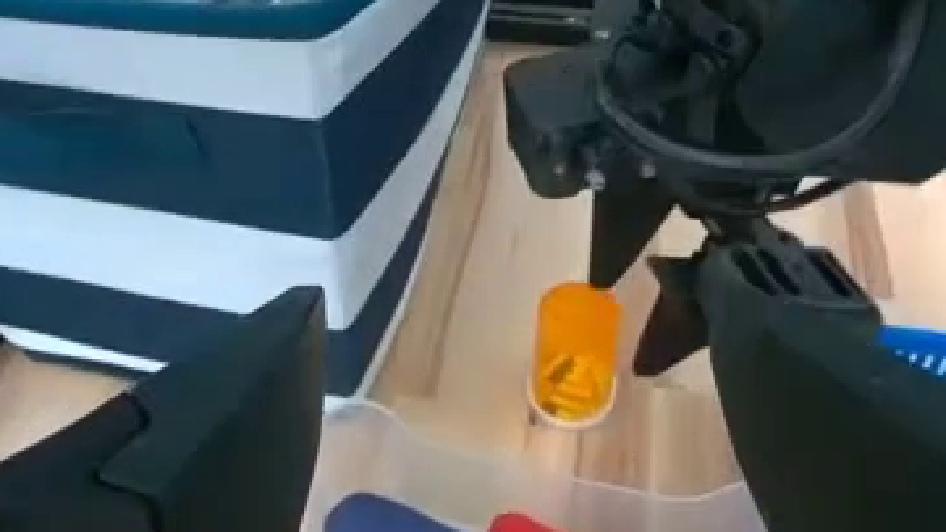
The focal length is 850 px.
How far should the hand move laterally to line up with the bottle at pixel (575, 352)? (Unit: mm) About 46 mm right, I think.
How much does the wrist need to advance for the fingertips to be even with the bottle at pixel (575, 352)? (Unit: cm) That'd be 25.4 cm.
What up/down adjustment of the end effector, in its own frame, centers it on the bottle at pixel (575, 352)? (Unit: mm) The gripper should go 161 mm down.
